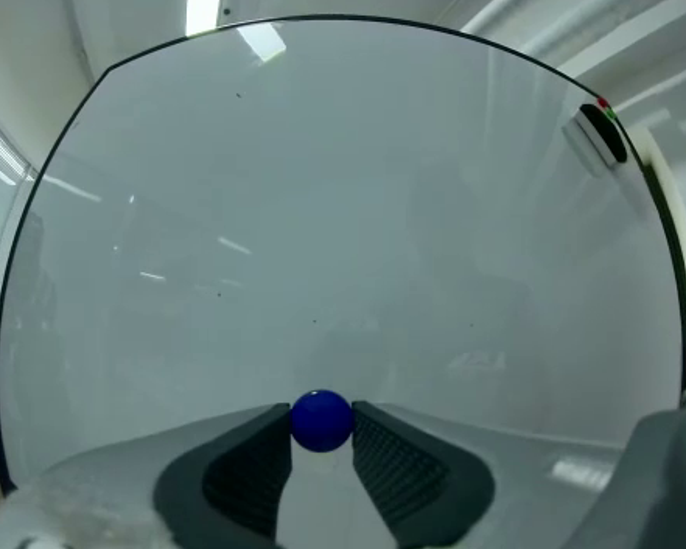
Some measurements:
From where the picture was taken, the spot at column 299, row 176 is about 21 cm away.
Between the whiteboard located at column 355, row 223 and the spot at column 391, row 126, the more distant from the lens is the spot at column 391, row 126.
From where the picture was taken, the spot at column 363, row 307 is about 18 cm away.
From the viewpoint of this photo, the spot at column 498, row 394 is 17 cm away.
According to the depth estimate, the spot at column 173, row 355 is 16 cm from the camera.
